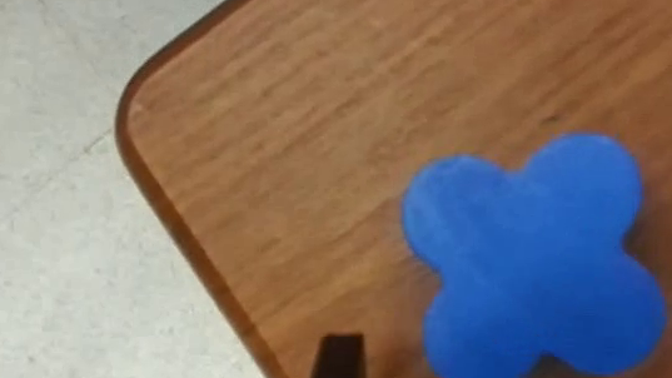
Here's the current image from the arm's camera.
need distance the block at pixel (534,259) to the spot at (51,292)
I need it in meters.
around 0.890 meters
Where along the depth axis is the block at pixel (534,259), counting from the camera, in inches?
around 5.4 inches
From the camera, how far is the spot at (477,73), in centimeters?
around 18.1 centimeters
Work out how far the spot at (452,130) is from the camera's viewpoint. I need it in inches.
around 7.1 inches
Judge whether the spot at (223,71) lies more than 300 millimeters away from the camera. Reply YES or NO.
NO
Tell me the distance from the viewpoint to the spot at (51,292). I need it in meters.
around 0.964 meters
